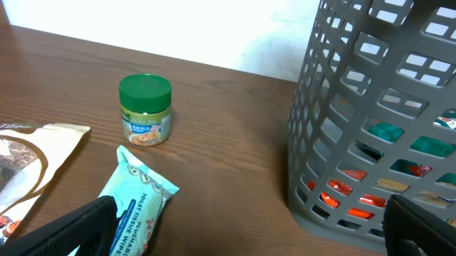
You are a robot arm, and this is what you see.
Query: When the green-lidded jar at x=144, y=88 is dragged toward the photo's centre, which side of it leads, right or left?
Result: right
Query: Suppose you stand behind the camera facing the same way. Which shoulder, right or left, is the green-lidded jar farther from?
Result: right
